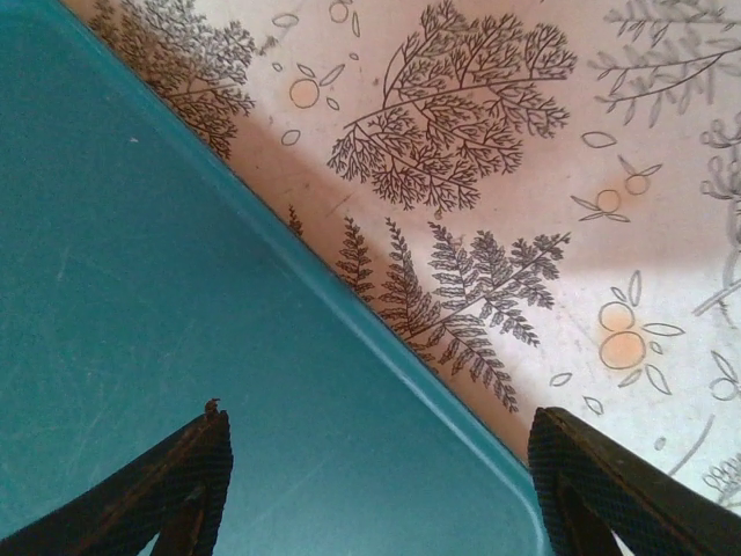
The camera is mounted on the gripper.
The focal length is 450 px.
1. depth of the tray at pixel (158,292)
In inches, please. Format: JSON
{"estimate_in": 5.6}
2. lateral delta fingertips to the tray at pixel (158,292)
In inches, please. Format: JSON Count right as positive.
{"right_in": -2.8}
3. Where is the tray at pixel (158,292) vertically relative to where my hand is pointing, in the wrist camera image, in inches? Format: JSON Positive means up.
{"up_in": 0.2}
